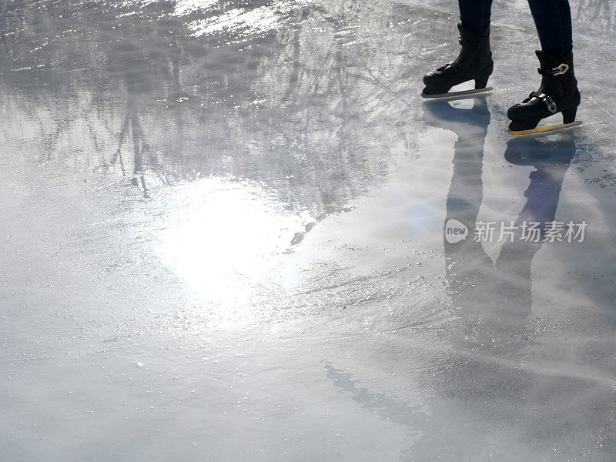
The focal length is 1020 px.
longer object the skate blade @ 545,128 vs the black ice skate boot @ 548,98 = The black ice skate boot.
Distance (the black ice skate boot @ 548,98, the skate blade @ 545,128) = 0.12 metres.
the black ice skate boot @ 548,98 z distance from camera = 3.75 metres.
